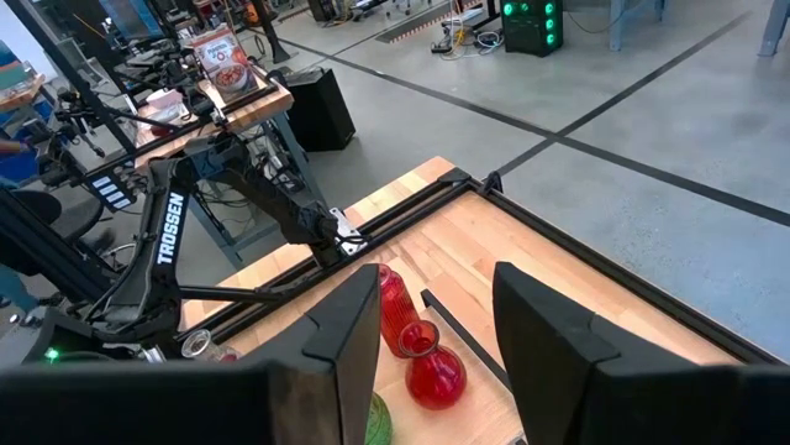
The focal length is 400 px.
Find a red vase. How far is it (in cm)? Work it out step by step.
Position in the image: (435, 371)
Edge pixels: (405, 378), (453, 353)
Size in pixels = √((453 − 405)² + (378 − 353)²) = 54 px
Physical size ≈ 6.0 cm
Depth = focal length × physical size / size in pixels = 400 × 6.0 / 54 = 44.4 cm
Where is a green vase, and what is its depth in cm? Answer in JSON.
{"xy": [379, 420], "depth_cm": 39.4}
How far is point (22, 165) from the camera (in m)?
2.653
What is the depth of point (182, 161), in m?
0.519
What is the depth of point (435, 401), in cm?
42.7
